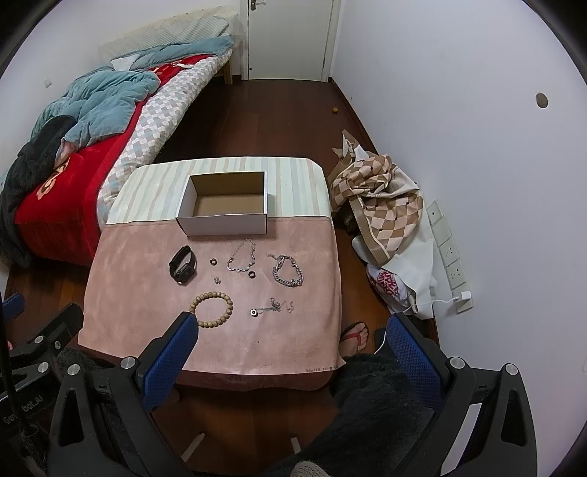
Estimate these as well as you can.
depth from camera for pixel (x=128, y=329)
34.7 centimeters
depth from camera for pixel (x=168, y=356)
7.4 centimeters
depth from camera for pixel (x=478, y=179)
51.7 centimeters
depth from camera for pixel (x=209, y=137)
132.6 centimeters
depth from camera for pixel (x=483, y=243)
52.3 centimeters
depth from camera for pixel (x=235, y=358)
35.1 centimeters
